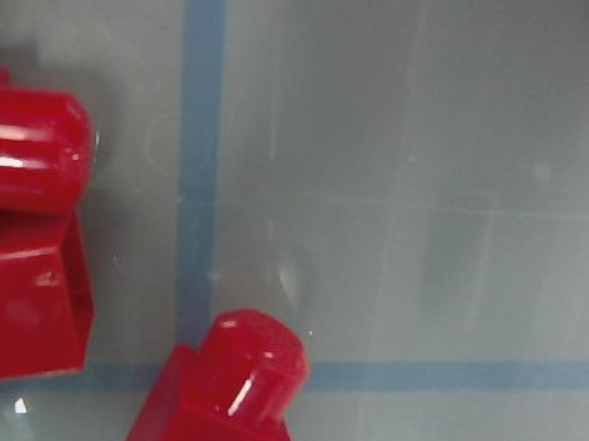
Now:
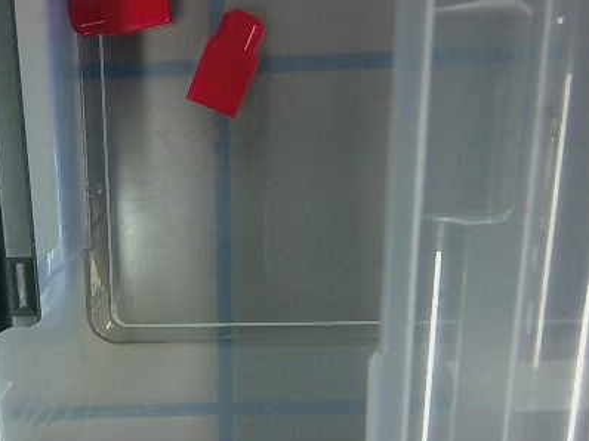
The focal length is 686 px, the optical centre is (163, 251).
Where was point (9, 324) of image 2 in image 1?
out of view
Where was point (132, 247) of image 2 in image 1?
out of view
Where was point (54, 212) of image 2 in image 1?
out of view
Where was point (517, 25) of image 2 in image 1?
out of view
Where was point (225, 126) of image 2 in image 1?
out of view
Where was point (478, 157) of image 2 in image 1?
out of view
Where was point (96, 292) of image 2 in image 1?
out of view
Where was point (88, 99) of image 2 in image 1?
out of view
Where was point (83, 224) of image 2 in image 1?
out of view
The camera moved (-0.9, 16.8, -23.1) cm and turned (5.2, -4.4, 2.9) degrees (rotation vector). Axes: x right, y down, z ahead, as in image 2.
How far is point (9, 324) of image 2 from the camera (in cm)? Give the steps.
In image 1: out of view, so can't triangulate
Depth ~ 28.9 cm
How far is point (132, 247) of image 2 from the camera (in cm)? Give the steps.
In image 1: out of view, so can't triangulate
Depth ~ 45.3 cm
